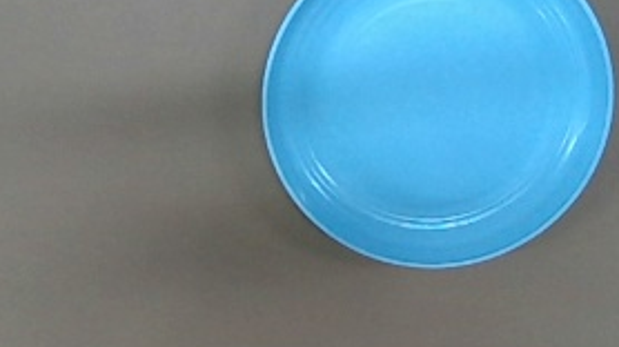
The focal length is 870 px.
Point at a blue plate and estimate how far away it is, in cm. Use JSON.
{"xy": [437, 83], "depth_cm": 50.4}
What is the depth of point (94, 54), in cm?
51.0
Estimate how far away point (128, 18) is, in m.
0.504
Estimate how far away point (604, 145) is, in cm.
48.5
